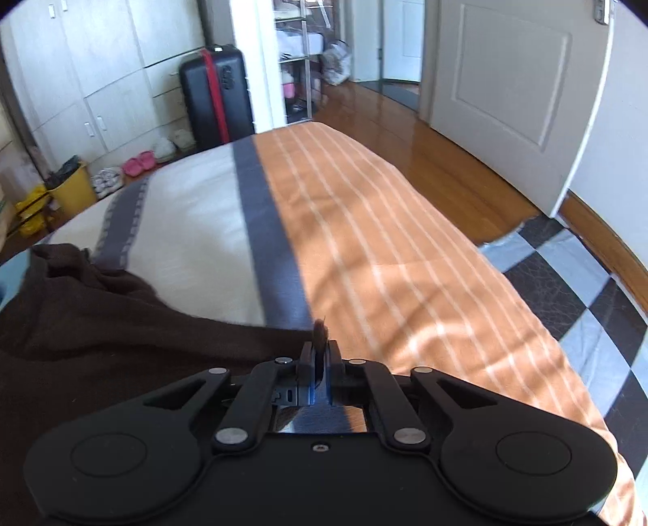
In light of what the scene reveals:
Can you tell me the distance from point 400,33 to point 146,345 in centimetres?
249.2

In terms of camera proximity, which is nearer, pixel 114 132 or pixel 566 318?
pixel 566 318

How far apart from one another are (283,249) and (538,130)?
1.118m

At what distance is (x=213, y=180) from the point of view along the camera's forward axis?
13.18 inches

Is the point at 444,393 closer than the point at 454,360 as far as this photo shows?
Yes

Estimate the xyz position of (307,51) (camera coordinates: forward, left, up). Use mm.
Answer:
(1057, 56, 1017)

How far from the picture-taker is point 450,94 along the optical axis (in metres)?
1.118

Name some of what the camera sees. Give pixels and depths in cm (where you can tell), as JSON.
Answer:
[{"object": "striped bedspread", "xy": [365, 227], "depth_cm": 26.0}, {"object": "dark brown knitted garment", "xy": [93, 324]}]

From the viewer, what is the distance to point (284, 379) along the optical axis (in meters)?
0.092

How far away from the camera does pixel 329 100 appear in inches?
67.29

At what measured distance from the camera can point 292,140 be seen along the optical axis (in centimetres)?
38.1

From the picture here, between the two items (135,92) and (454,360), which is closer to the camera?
(454,360)

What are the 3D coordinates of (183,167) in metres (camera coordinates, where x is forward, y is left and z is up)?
(0.373, 0.192, 0.158)

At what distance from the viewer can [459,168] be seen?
1.098 m

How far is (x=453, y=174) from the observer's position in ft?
3.524

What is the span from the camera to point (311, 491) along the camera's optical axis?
43mm

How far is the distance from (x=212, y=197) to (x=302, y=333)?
8.27 inches

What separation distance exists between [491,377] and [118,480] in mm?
213
